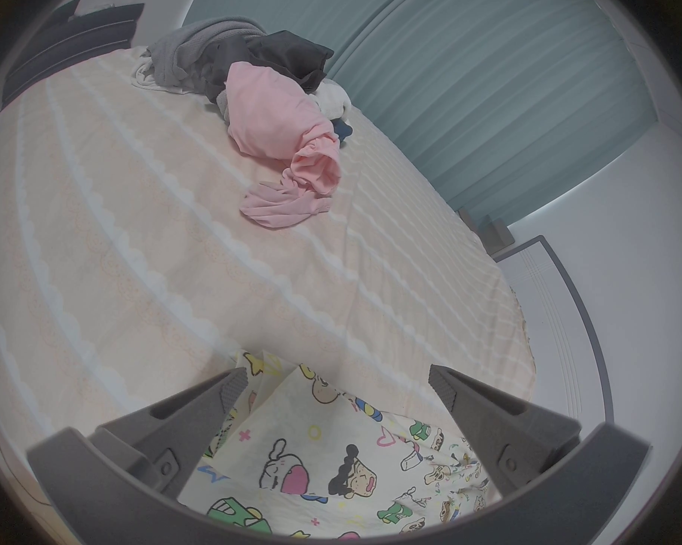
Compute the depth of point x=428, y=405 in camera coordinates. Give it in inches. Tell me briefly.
The depth of point x=428, y=405 is 9in.

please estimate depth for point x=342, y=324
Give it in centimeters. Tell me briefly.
Point x=342, y=324 appears at a camera distance of 21cm.

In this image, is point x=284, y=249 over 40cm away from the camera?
no

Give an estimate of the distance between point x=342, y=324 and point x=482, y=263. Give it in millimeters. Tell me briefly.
The estimated distance from point x=482, y=263 to point x=342, y=324 is 867mm.

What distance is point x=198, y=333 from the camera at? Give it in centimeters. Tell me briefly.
Point x=198, y=333 sits 12cm from the camera.

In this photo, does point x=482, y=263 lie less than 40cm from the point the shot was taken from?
no

